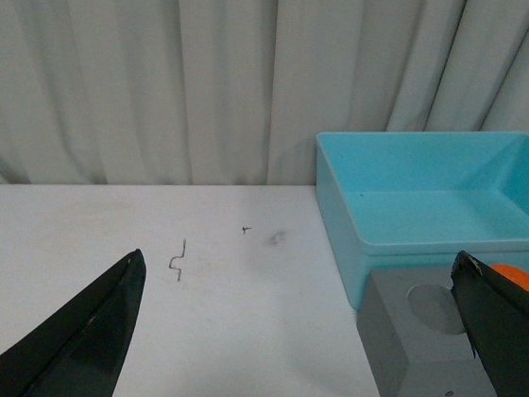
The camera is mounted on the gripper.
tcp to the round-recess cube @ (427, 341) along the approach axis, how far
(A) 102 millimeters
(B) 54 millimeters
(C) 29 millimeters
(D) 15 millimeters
A
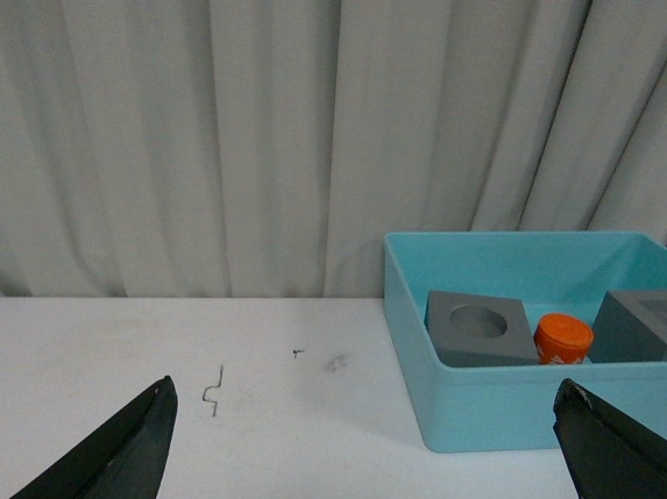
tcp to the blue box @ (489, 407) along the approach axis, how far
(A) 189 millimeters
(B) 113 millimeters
A
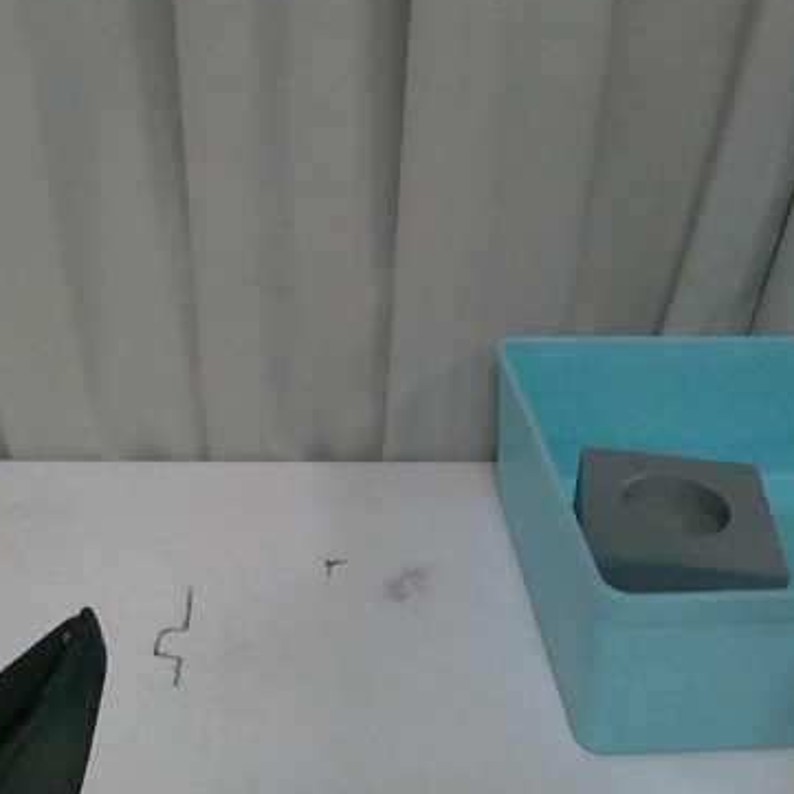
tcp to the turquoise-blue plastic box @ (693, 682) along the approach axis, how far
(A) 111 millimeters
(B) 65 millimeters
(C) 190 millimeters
C
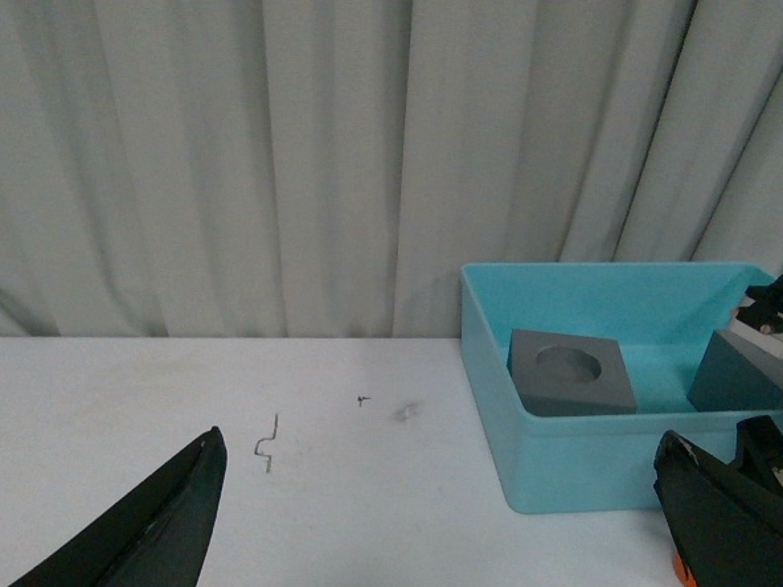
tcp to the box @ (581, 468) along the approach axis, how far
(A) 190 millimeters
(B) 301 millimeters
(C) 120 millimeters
A
